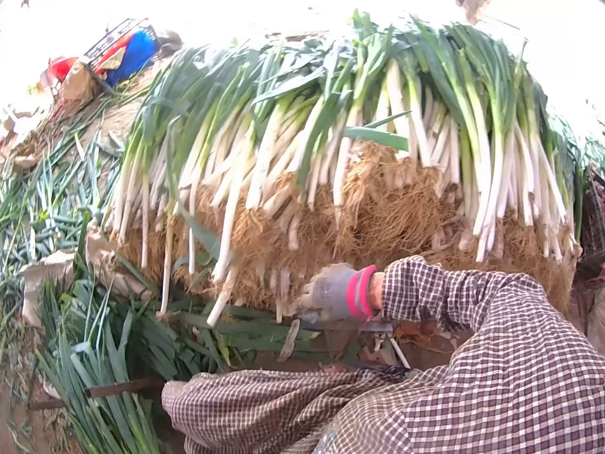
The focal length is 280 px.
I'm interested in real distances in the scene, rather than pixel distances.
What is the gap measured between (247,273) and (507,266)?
0.65 meters

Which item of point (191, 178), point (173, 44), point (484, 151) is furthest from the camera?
point (173, 44)

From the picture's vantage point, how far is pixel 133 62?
4.463 ft

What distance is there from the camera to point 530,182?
52.3 centimetres

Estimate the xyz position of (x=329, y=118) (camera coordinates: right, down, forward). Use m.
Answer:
(0.060, -0.260, 0.628)

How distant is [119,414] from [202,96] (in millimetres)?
950

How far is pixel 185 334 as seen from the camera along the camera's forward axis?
2.553 feet

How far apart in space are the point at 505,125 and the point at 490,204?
225mm

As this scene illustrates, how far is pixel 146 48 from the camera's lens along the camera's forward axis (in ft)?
4.54

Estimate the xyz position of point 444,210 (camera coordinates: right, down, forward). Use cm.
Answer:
(33.1, -4.2, 59.4)

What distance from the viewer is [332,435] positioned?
0.24 m

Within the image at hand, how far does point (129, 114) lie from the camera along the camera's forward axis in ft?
4.22

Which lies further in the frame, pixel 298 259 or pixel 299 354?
pixel 299 354

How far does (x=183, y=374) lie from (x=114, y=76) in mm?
1807

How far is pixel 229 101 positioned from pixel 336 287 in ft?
2.03

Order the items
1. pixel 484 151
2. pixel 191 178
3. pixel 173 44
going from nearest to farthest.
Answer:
pixel 484 151 → pixel 191 178 → pixel 173 44

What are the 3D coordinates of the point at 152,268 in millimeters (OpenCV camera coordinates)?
(-441, 114, 725)

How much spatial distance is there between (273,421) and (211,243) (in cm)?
40.7

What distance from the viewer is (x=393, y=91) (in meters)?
0.60

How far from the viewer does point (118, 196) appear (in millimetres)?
694

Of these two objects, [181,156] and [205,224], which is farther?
[181,156]

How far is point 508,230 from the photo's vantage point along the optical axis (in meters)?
0.57

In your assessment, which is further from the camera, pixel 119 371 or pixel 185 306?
pixel 185 306
